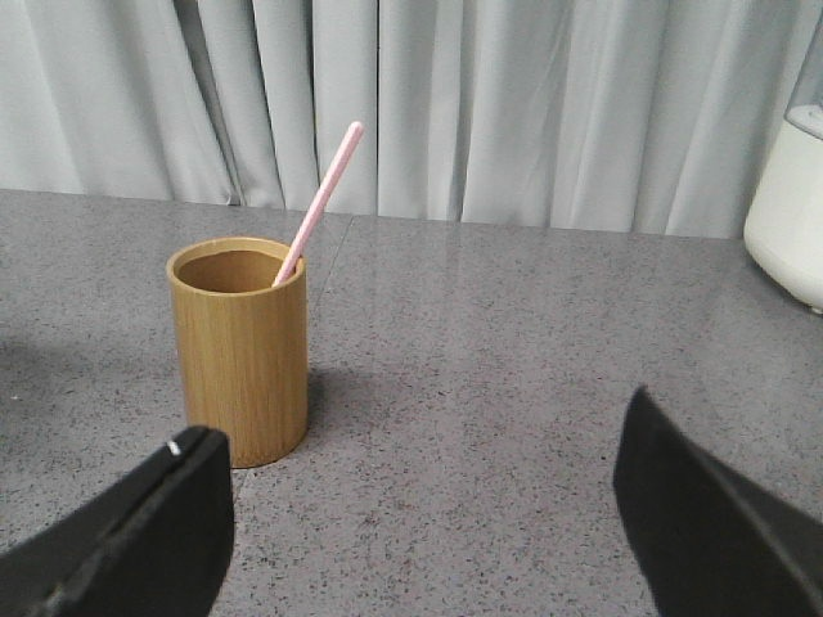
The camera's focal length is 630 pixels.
Move the jaws to point at the pale pink chopstick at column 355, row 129: how far each way? Answer: 36 millimeters to the left, then 30 millimeters up.
